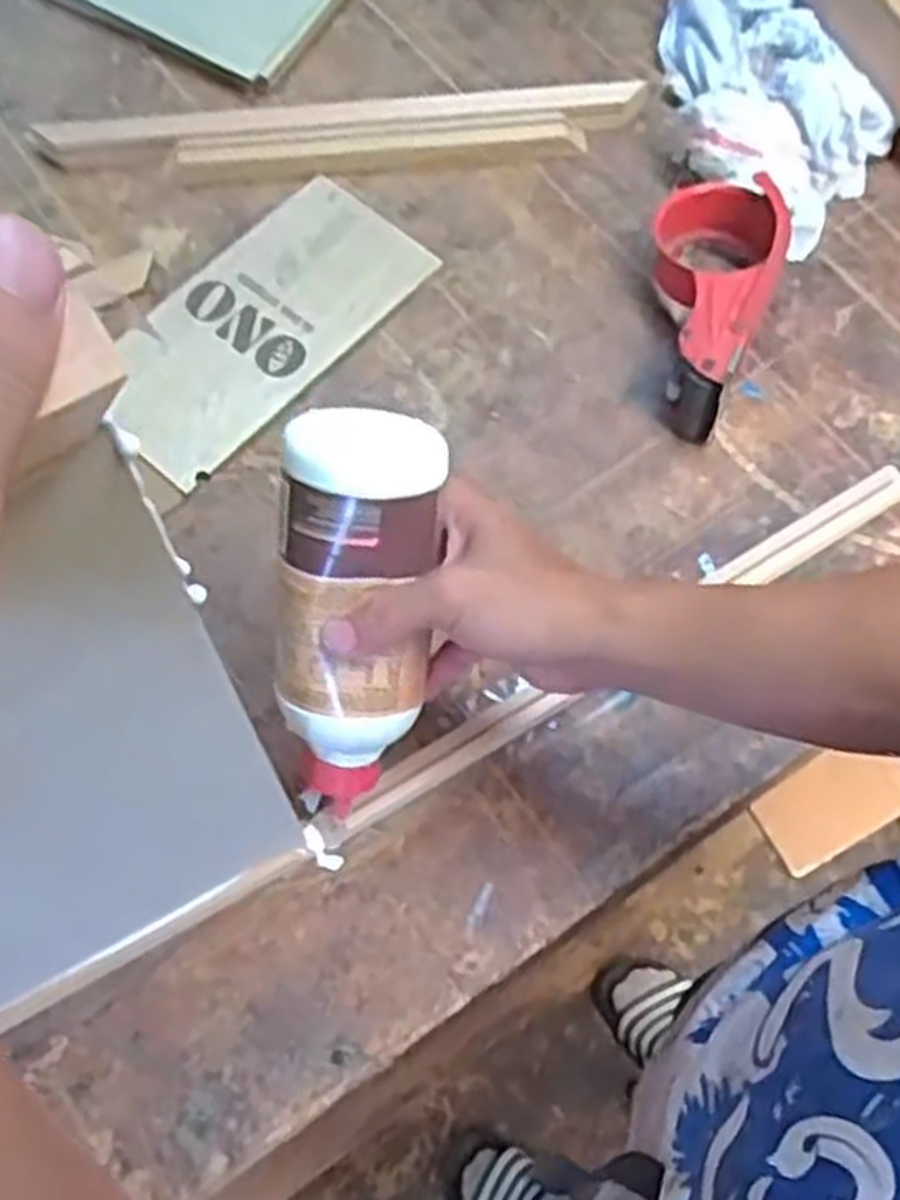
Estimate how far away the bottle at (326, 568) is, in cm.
51.7
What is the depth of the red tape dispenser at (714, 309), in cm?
66.2
